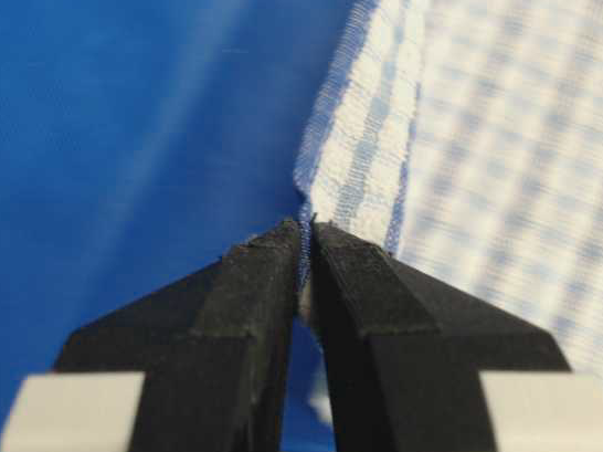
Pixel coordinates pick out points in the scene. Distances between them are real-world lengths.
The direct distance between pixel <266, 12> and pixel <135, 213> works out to 86 mm.
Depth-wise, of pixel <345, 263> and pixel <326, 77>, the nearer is pixel <345, 263>.
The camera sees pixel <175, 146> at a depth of 233 mm.
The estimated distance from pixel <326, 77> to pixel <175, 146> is 57 mm.
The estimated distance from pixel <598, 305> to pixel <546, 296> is 17 mm.
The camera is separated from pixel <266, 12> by 249 mm.
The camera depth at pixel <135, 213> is 226 mm.
